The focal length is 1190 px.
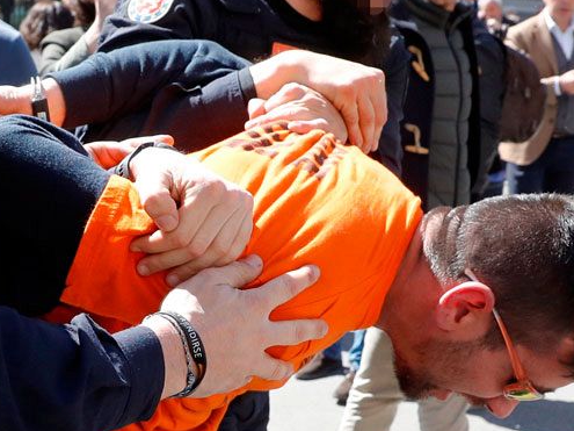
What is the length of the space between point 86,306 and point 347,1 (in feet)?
4.82

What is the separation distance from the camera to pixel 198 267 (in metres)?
1.49

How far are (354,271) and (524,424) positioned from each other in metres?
4.13

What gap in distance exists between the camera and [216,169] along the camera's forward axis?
169 cm

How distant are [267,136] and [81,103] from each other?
55cm

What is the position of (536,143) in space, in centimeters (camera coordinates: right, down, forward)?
(140, -41, 715)

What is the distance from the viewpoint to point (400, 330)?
190cm

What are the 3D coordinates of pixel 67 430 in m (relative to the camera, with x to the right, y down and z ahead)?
(-0.23, 0.22, 1.20)

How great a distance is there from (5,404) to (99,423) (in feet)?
0.47

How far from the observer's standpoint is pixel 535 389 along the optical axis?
1.94 metres

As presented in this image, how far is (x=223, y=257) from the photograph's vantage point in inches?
59.0

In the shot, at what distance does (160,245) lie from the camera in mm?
1480

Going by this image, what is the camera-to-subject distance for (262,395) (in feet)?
8.86

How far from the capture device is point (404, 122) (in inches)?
168

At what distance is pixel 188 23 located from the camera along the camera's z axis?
106 inches

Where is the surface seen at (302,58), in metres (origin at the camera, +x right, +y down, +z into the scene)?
(0.02, -0.29, 2.24)

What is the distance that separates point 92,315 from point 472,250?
615 millimetres

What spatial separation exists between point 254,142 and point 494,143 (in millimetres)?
3091
